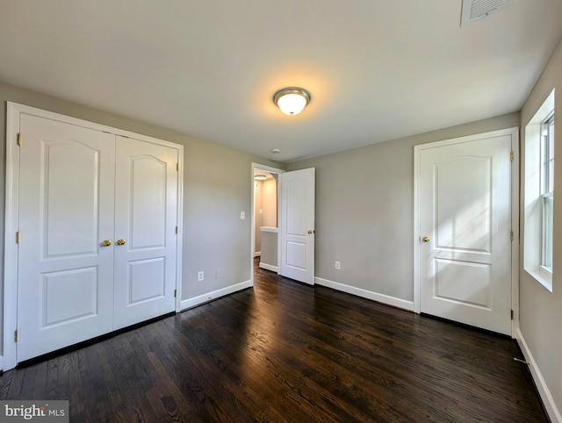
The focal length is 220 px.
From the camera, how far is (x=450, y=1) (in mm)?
1044

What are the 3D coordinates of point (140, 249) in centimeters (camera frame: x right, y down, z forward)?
(-156, 43, 242)

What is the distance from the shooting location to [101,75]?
1.62 metres

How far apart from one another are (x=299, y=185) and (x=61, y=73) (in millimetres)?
3099

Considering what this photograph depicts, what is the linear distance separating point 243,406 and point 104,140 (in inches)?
102

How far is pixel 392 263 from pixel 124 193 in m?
3.35

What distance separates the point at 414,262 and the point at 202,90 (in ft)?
9.82

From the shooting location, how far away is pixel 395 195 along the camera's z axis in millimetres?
2916

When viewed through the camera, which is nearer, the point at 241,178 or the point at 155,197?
the point at 155,197

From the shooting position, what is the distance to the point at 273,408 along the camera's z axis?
4.59ft

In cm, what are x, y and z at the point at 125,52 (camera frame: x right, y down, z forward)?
(-99, -101, 138)

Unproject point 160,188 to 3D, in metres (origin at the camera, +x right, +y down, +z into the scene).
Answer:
(-1.42, -0.27, 2.56)

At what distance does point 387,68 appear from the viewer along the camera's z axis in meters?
1.52

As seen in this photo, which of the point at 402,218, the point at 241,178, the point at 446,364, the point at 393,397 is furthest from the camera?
the point at 241,178

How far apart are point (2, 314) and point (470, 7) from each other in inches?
143

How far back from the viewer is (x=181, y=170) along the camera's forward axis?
274 centimetres

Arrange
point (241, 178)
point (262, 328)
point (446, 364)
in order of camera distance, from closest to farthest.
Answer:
1. point (446, 364)
2. point (262, 328)
3. point (241, 178)

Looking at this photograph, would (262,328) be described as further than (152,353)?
Yes

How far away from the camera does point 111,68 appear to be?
154 centimetres

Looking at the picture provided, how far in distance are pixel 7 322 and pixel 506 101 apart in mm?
4587

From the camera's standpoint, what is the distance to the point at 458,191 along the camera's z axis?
2432 mm

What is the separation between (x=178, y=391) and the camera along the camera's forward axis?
1532 mm

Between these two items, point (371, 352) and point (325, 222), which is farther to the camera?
point (325, 222)
